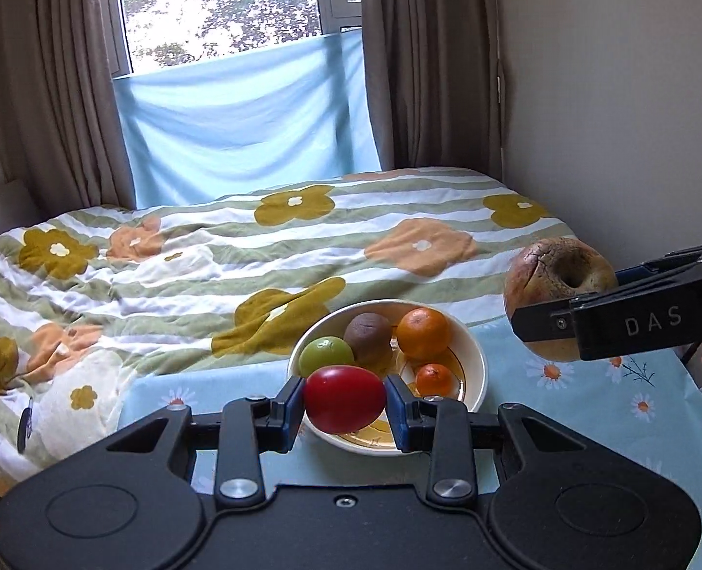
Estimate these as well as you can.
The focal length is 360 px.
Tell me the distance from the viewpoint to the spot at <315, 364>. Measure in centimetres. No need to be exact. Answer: 33 cm
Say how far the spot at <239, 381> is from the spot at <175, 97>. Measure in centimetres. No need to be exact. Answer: 140 cm
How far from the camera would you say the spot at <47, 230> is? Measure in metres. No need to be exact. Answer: 0.94 m
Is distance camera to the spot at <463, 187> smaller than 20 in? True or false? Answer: false
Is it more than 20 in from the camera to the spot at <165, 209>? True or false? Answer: true
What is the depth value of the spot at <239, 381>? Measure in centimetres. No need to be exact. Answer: 38 cm
